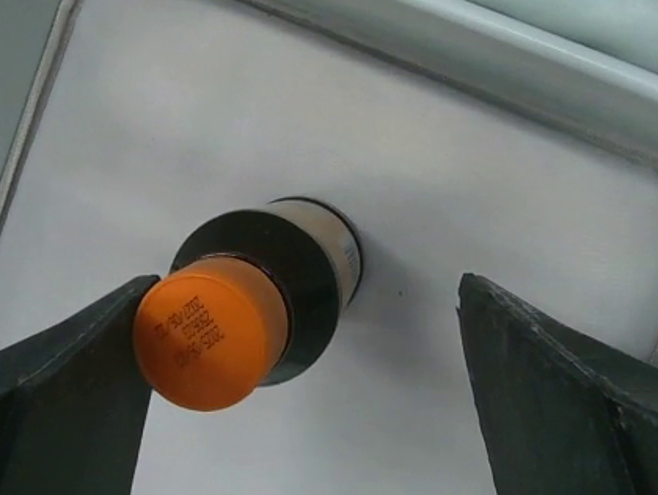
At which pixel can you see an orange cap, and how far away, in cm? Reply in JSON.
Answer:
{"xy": [204, 340], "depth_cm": 11.9}

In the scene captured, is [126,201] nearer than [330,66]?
No

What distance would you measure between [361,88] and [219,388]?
0.120 metres

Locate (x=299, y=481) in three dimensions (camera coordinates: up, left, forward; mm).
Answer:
(-84, 11, 226)

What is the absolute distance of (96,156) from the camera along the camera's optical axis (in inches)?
8.88

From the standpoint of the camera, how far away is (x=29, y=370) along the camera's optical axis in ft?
0.287

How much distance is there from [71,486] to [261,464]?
14.1 centimetres

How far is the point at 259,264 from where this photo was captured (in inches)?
5.41

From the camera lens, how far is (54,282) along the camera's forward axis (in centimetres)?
23.6

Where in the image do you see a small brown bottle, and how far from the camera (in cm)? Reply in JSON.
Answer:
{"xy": [274, 269], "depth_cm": 14.0}

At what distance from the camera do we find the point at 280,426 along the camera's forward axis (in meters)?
0.225

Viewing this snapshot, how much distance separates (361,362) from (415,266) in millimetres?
38

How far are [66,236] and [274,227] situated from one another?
0.120 m

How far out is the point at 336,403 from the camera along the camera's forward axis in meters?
0.219

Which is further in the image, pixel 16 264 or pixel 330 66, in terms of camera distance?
pixel 16 264

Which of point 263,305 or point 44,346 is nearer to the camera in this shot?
point 44,346

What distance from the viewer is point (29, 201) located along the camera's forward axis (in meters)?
0.233

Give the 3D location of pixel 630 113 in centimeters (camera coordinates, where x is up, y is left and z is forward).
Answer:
(3.2, -7.2, 14.6)

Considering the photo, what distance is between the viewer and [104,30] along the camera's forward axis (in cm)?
21.8
